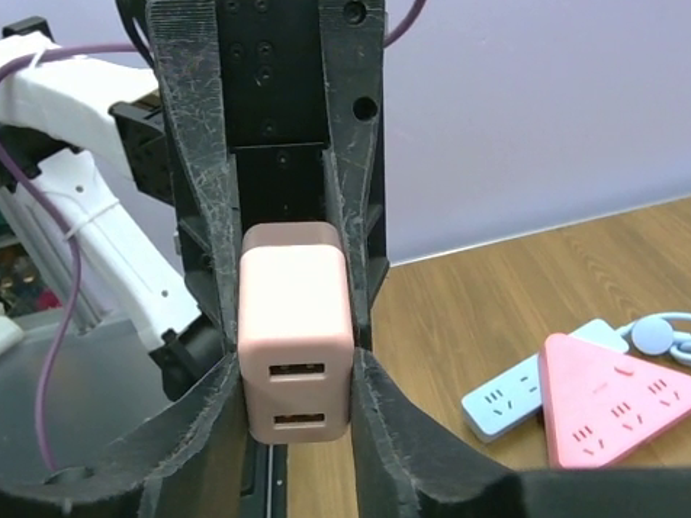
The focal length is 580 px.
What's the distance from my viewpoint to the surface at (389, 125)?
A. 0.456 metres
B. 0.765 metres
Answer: B
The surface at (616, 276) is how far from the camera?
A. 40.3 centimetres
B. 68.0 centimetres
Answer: B
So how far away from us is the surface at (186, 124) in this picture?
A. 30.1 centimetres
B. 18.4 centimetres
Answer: B
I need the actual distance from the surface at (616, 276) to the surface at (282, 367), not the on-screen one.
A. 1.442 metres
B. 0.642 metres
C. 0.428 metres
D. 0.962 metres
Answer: B
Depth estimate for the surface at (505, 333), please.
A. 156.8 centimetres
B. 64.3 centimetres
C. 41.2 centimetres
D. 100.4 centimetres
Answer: B
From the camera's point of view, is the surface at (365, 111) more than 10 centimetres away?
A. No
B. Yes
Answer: B
